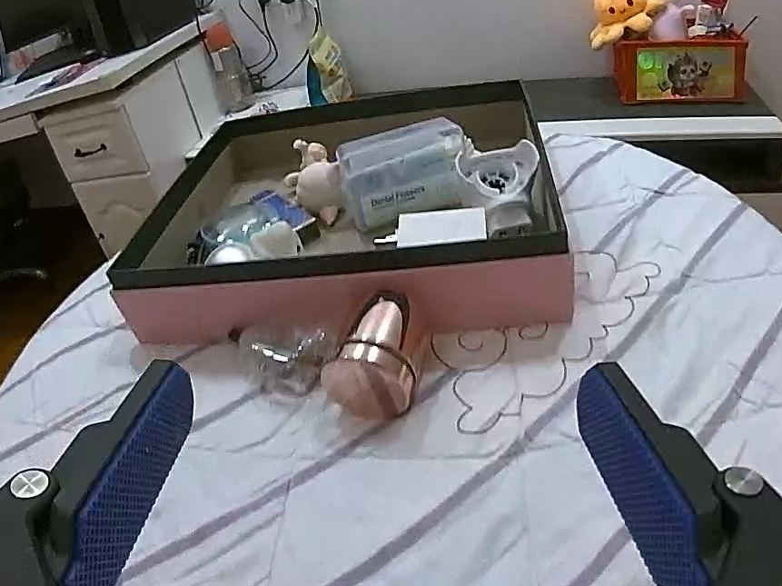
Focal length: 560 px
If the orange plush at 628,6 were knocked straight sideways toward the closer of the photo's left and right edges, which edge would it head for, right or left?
right
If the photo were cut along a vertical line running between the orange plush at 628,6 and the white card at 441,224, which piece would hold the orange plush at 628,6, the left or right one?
right
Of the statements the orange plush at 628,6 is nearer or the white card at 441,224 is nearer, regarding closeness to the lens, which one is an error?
the orange plush is nearer
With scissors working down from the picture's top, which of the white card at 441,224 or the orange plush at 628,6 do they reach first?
the orange plush
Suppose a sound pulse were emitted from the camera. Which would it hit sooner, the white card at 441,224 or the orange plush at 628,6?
the white card
